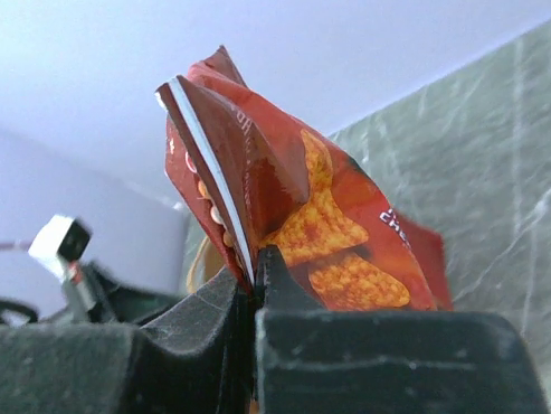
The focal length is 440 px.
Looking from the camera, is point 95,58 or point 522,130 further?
point 95,58

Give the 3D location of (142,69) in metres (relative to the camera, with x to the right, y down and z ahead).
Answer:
(-0.220, -0.227, 0.722)

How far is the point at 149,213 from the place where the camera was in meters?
1.042

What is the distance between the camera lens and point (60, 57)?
0.703 m

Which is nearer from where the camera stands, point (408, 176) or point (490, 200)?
point (490, 200)

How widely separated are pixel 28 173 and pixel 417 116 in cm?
73.6

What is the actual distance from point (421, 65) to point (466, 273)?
342 millimetres

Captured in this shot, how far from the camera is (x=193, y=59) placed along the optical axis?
702mm

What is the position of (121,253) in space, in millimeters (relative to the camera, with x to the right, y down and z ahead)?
(-334, 100, 953)

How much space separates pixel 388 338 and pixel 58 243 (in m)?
0.435

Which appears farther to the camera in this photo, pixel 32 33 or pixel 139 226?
pixel 139 226

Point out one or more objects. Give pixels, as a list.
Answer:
- paper bag (324, 216)

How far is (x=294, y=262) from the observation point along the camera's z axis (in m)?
0.157

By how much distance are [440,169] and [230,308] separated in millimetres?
619

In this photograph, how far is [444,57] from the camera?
686 millimetres

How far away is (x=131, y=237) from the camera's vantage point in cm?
98.2

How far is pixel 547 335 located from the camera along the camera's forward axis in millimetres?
476

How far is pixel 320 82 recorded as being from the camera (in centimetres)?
73.8
